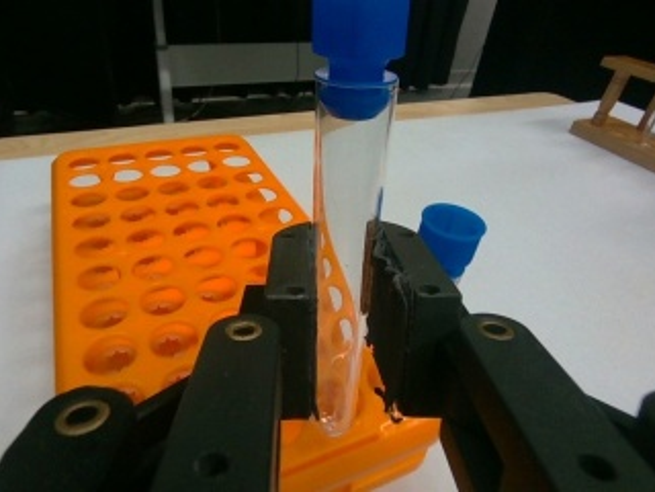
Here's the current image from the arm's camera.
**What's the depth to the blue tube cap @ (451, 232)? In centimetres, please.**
11.3 centimeters

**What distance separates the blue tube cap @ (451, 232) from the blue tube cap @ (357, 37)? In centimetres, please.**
5.8 centimeters

